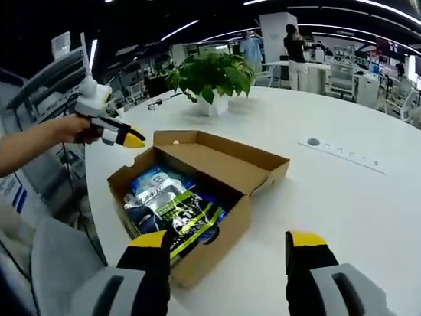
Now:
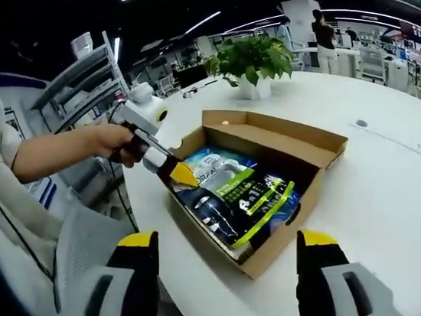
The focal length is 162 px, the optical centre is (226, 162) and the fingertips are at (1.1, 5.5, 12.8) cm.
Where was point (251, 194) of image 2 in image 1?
[185, 216]
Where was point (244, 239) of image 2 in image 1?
[174, 254]
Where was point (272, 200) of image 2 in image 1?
[201, 222]
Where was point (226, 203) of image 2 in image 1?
[163, 222]
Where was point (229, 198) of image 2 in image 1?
[166, 217]
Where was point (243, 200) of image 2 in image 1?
[177, 220]
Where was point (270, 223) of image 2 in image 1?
[196, 241]
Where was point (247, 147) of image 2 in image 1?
[188, 169]
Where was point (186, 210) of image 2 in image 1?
[133, 226]
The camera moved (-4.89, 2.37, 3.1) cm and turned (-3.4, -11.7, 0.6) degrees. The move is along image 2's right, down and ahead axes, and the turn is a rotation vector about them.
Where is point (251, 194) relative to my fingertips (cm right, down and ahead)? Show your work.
Same point in image 1: (185, 216)
Lens distortion: too large to triangulate
Depth ≈ 21.9 cm
Right of the camera = (x - centre x) × depth / focal length = (251 - 226) × 21.9 / 162 = 3.4 cm
Down from the camera = (y - centre y) × depth / focal length = (194 - 162) × 21.9 / 162 = 4.3 cm
From the fingertips = (right, down, depth) - fingertips = (3.4, 4.3, 21.9) - (1.1, 5.5, 12.8) = (2.3, -1.2, 9.1) cm
Would closing now pinch that exact spot? no
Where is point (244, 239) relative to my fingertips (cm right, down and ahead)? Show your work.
Same point in image 1: (174, 254)
Lens distortion: too large to triangulate
Depth ≈ 16.7 cm
Right of the camera ≈ 2.0 cm
Down from the camera ≈ 8.6 cm
From the fingertips = (right, down, depth) - fingertips = (2.0, 8.6, 16.7) - (1.1, 5.5, 12.8) = (0.9, 3.1, 3.9) cm
Would closing now pinch that exact spot? no
